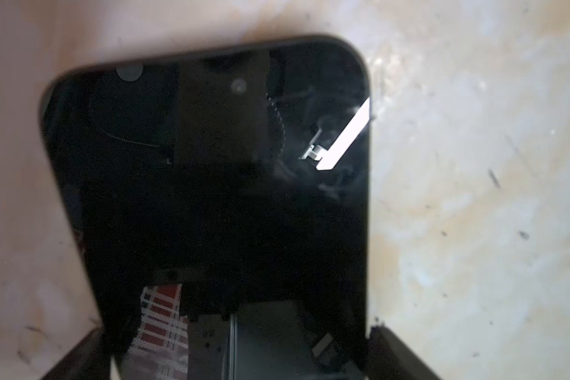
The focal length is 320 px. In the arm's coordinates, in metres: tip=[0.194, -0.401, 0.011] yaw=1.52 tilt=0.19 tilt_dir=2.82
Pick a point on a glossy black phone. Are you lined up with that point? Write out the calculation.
Glossy black phone: pixel (221, 203)
Spot straight below the gripper: (236, 345)
Error right in the picture ≈ -0.004 m
Error up in the picture ≈ 0.043 m
Picture right, in the arm's axes = (cos(yaw), sin(yaw)) = (cos(1.52), sin(1.52)) = (0.051, 0.999)
Picture up, in the arm's axes = (-sin(yaw), cos(yaw)) = (-0.999, 0.051)
Move = error right × picture right + error up × picture up = -0.004 × (0.051, 0.999) + 0.043 × (-0.999, 0.051) = (-0.043, -0.002) m
New position = tip + move = (0.194, -0.401) + (-0.043, -0.002) = (0.151, -0.403) m
Distance to move = √((-0.043)² + (-0.002)²) = 0.043 m
Lined up (within 0.02 m)? 0.043 ≥ 0.02, so no
